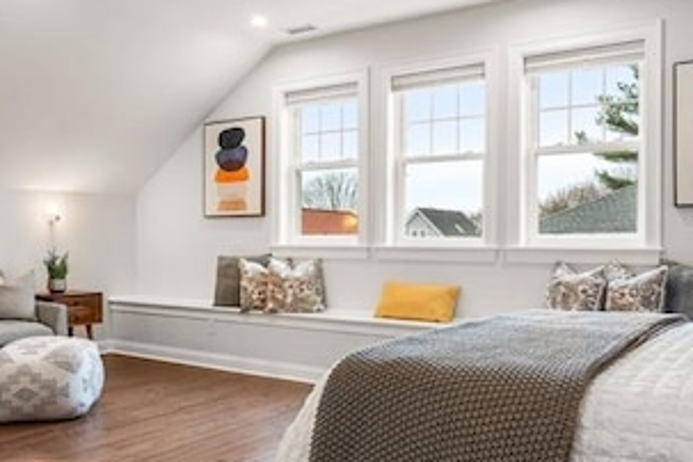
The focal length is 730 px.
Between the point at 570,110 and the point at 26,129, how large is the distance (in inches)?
154

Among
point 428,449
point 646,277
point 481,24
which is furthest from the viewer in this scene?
point 481,24

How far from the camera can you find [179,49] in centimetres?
565

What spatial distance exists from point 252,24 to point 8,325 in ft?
9.15

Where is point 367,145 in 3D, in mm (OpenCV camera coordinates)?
(157, -641, 5641)

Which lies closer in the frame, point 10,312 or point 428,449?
point 428,449

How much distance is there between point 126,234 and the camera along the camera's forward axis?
692 centimetres

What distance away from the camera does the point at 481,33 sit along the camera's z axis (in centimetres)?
519

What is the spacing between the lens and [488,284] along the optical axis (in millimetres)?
5065

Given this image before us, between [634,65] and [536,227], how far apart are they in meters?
1.19

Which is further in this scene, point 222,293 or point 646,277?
point 222,293

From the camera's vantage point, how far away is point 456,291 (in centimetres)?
514

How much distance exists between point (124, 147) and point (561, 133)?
3627 millimetres

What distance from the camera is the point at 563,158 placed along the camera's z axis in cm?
496

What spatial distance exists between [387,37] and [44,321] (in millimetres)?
3294

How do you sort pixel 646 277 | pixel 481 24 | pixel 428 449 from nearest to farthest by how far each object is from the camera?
pixel 428 449 → pixel 646 277 → pixel 481 24

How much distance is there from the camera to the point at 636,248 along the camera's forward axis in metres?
4.56

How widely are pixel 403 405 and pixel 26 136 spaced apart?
15.9 ft

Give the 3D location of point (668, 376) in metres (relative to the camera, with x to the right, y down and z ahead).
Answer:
(0.72, 0.33, 1.61)

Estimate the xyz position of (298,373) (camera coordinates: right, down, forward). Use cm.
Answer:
(-36, 107, 538)

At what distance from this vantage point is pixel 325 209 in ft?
19.8

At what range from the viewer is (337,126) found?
6001 mm
